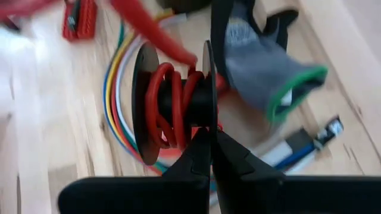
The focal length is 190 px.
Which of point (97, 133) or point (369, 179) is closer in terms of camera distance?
point (369, 179)

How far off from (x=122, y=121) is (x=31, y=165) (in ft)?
0.49

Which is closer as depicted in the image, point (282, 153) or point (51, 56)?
point (282, 153)

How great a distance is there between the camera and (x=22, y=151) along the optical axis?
0.28 m

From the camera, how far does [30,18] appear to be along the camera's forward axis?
32.4 cm

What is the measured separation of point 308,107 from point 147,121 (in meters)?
0.20

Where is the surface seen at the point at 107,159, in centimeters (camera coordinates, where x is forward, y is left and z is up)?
(25.4, 10.9, -7.1)

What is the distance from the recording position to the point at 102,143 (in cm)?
25.9

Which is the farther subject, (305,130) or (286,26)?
(286,26)

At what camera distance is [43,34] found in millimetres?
313

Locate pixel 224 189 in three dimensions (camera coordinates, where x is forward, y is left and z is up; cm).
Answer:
(7.5, -1.3, -3.3)

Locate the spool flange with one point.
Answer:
(208, 89)

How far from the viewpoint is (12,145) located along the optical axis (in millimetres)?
282

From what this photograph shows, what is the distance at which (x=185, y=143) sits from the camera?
10.8 cm

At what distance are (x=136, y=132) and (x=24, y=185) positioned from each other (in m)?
0.28

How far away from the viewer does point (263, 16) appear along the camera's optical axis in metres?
0.26

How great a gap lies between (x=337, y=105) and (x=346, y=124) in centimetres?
2.3

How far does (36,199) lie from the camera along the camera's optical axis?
259mm
